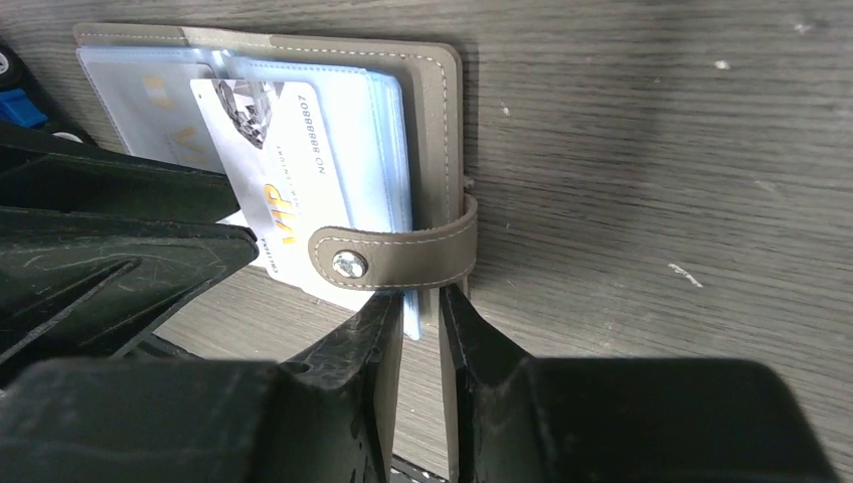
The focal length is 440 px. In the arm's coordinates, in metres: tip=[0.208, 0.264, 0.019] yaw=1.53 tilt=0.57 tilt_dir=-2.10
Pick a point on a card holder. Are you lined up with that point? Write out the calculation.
Card holder: pixel (421, 64)
Going straight down, the gripper lands at: (419, 292)
Gap right in the image ≈ 0.000 m
Gap up in the image ≈ 0.075 m
Image right, in the arm's axes = (cos(yaw), sin(yaw)) = (cos(1.53), sin(1.53)) = (0.041, 0.999)
Image up, in the arm's axes = (-sin(yaw), cos(yaw)) = (-0.999, 0.041)
Move = gap right × image right + gap up × image up = 0.000 × (0.041, 0.999) + 0.075 × (-0.999, 0.041) = (-0.075, 0.003) m
Target = tip + move = (0.208, 0.264) + (-0.075, 0.003) = (0.133, 0.267) m
Distance to move = √((-0.075)² + 0.003²) = 0.075 m
Lined up (within 0.02 m)? 0.075 ≥ 0.02, so no
